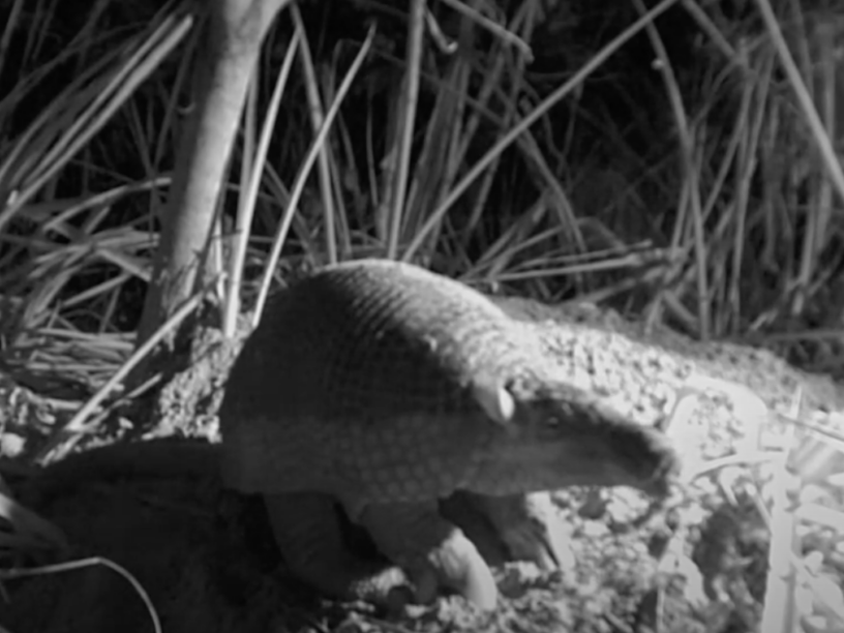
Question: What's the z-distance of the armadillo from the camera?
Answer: Approximately 2.00 metres.

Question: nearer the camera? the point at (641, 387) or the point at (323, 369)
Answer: The point at (323, 369).

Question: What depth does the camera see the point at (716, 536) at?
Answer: Approximately 2.12 metres.

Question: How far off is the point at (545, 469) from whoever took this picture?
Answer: Approximately 1.96 metres.

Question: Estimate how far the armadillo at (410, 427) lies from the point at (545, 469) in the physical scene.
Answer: Approximately 0.17 metres.

